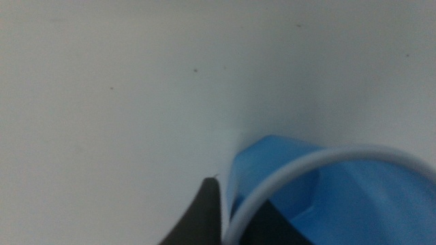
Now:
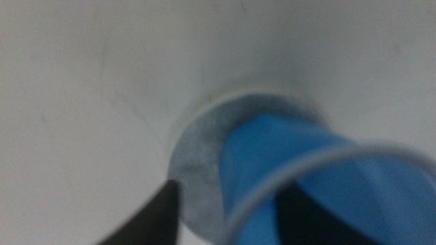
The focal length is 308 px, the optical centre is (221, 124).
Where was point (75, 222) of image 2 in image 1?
out of view
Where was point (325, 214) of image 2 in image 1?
on the gripper
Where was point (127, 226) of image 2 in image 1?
on the gripper
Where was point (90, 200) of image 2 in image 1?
out of view
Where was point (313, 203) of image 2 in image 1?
on the gripper
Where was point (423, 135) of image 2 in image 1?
out of view
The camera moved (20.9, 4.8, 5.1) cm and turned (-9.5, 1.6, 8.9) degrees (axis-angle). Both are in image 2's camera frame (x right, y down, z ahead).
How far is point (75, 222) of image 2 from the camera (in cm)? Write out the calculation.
Same point in image 1: out of view, so can't triangulate
Depth ≈ 14.8 cm
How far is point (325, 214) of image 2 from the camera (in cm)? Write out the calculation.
Same point in image 1: it moves with the camera, so can't triangulate
Depth ≈ 8.7 cm
